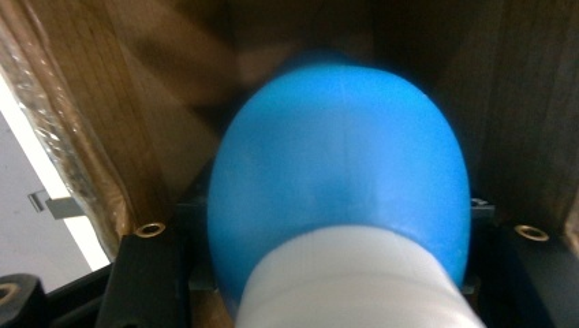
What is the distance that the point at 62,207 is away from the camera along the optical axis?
0.273 m

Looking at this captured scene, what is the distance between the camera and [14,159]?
0.282 metres

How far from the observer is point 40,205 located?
0.991 ft

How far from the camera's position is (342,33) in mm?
190

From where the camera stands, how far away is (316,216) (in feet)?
0.204

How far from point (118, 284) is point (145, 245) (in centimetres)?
1.1

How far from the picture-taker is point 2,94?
23.5cm

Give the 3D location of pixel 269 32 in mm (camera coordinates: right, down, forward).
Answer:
(-13, -85, 190)

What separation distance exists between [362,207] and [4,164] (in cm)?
36.9

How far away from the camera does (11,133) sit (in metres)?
0.264

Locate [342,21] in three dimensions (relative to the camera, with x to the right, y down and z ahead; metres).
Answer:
(0.033, -0.091, 0.187)

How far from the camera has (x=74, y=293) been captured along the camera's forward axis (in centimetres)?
6.8

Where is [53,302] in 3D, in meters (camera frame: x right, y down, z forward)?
(-0.052, 0.031, 0.065)

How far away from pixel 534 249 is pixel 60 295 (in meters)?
0.106

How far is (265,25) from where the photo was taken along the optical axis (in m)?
0.188

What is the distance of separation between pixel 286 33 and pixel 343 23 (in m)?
0.037

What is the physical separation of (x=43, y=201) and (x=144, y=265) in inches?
12.74

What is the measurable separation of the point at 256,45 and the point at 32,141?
0.699ft
